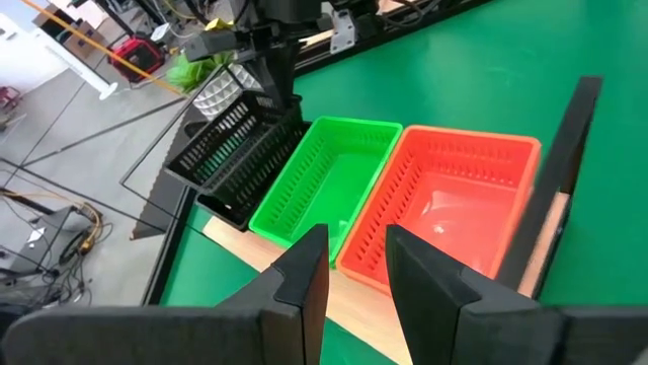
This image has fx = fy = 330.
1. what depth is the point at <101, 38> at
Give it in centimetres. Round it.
448
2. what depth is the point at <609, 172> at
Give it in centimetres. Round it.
33
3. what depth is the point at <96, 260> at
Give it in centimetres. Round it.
243
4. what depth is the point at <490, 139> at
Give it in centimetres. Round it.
28
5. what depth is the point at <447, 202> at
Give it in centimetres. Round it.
33
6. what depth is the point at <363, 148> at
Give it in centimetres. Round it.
38
